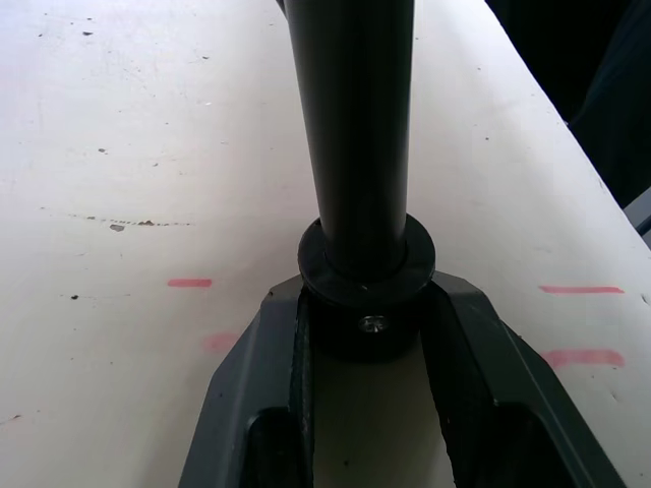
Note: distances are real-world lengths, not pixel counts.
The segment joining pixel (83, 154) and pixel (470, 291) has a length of 5 inches.
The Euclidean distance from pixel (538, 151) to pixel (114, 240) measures 6 inches.
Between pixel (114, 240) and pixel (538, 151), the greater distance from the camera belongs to pixel (538, 151).
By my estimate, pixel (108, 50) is 7 inches from the camera.
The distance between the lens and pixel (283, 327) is 3 inches.
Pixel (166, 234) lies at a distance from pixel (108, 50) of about 4 inches.
